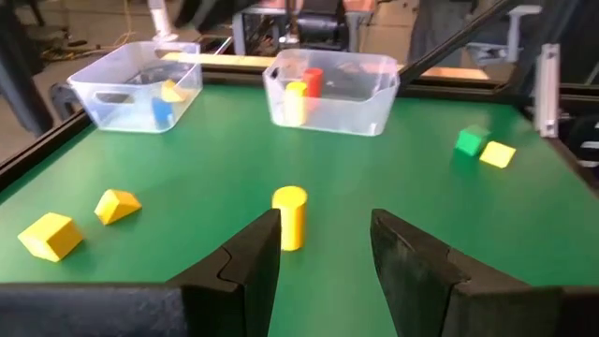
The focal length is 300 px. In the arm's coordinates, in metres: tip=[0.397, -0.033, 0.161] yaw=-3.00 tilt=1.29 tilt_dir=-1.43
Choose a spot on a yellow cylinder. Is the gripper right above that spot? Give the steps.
Yellow cylinder: pixel (290, 217)
Going straight down, the gripper lands: below the picture
Error right in the picture: about -0.020 m
Error up in the picture: about 0.116 m
Picture right, in the arm's axes = (cos(yaw), sin(yaw)) = (cos(-3.00), sin(-3.00)) = (-0.990, -0.141)
Picture up, in the arm's axes = (-sin(yaw), cos(yaw)) = (0.141, -0.990)
Move = error right * picture right + error up * picture up = -0.020 * (-0.990, -0.141) + 0.116 * (0.141, -0.990) = (0.036, -0.112) m
Goal = tip + move = (0.397, -0.033) + (0.036, -0.112) = (0.433, -0.145) m
Distance to move = sqrt(0.036^2 + (-0.112)^2) = 0.118 m
Lined up (within 0.02 m)? 0.118 >= 0.02, so no
